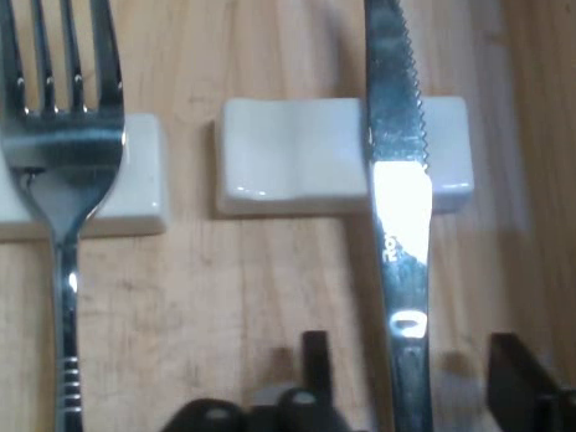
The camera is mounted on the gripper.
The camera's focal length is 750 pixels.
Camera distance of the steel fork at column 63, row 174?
20.6 cm
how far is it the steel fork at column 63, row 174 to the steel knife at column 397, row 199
9.5 cm
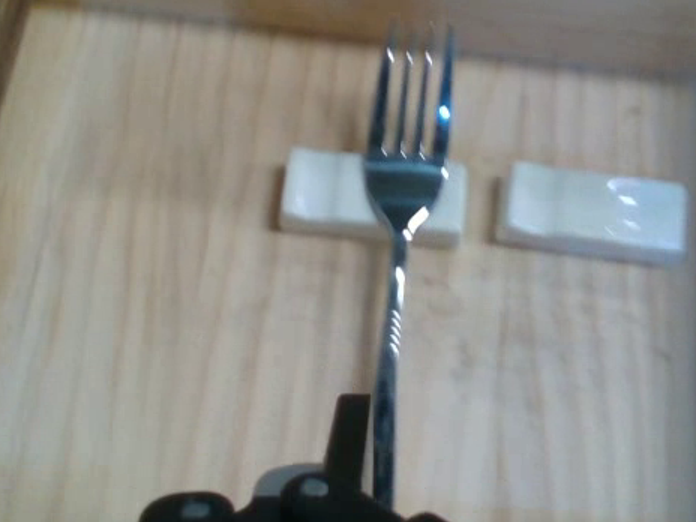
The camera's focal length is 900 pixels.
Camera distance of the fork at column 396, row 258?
36.1 cm
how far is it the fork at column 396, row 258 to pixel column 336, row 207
3.3 cm
